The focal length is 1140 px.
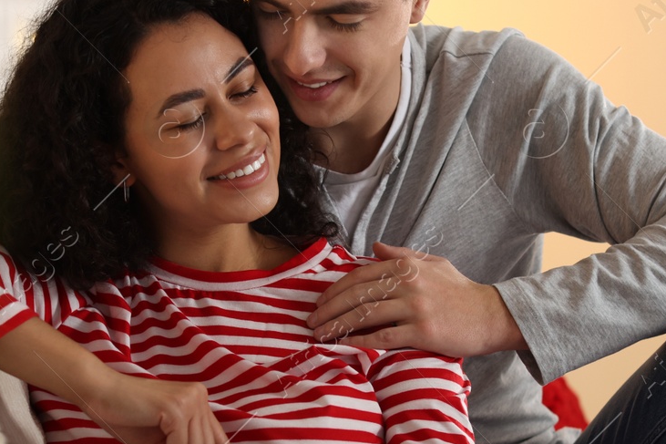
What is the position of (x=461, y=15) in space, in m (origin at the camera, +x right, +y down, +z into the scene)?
(0.39, -0.62, 3.52)

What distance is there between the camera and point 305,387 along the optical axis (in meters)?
1.07

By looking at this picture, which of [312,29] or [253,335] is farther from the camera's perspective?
[312,29]

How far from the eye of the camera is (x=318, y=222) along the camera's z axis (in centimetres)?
131

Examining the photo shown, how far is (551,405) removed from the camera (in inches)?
91.7

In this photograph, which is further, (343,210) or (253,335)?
(343,210)

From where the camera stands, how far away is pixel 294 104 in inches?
54.0

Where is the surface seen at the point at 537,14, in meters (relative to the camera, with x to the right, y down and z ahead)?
(0.61, -0.62, 3.46)

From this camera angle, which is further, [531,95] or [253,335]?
[531,95]

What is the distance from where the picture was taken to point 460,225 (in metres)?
1.49

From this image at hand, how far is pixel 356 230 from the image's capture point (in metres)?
1.46

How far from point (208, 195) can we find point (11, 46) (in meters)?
0.66

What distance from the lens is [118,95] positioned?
1.16 metres

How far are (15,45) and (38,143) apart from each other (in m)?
0.59

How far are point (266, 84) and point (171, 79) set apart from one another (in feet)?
0.65

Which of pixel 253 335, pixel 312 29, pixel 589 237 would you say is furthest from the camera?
pixel 589 237

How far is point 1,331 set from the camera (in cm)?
97

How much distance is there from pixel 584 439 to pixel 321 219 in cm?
42

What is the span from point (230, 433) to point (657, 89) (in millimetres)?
2594

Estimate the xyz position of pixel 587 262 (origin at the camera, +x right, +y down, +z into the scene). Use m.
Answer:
(0.29, 0.05, 1.31)

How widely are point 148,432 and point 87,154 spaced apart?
0.32 metres

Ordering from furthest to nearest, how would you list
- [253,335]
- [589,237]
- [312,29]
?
[589,237] > [312,29] > [253,335]

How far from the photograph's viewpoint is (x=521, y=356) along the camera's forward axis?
1.26 metres
